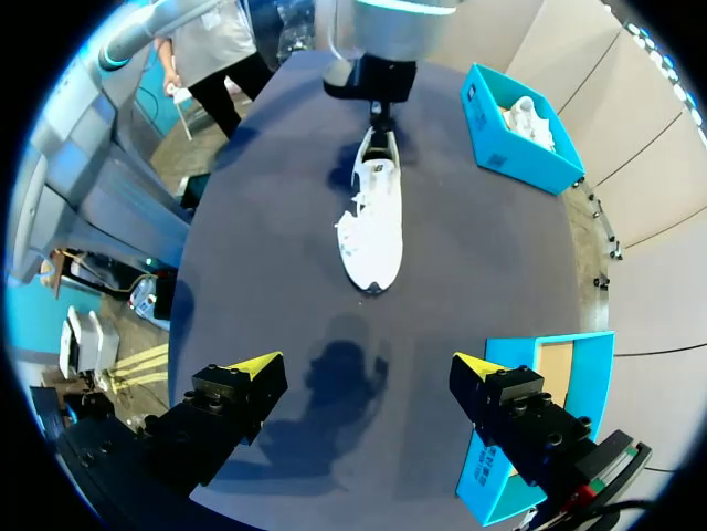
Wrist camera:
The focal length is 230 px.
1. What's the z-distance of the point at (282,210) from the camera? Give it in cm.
42.4cm
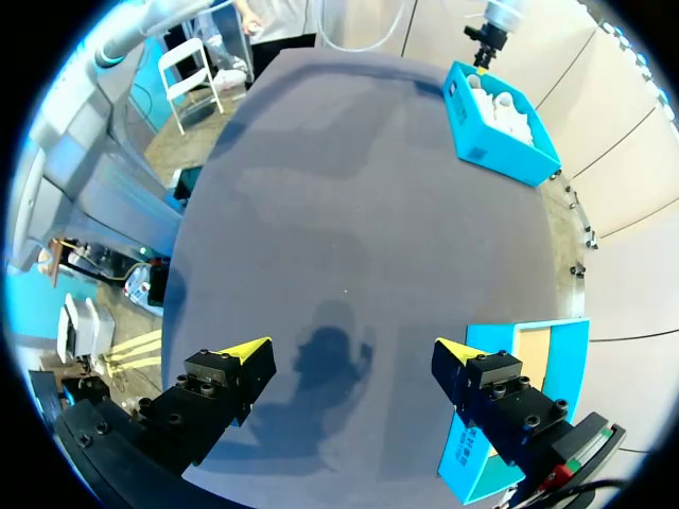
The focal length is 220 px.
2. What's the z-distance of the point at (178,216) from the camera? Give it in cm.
66.4cm
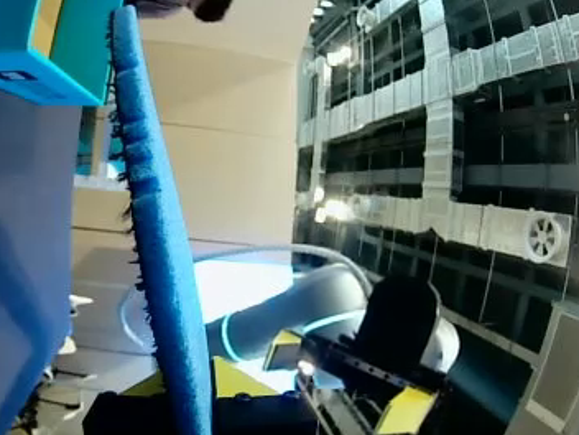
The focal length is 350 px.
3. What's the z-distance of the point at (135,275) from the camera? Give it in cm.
205.6cm
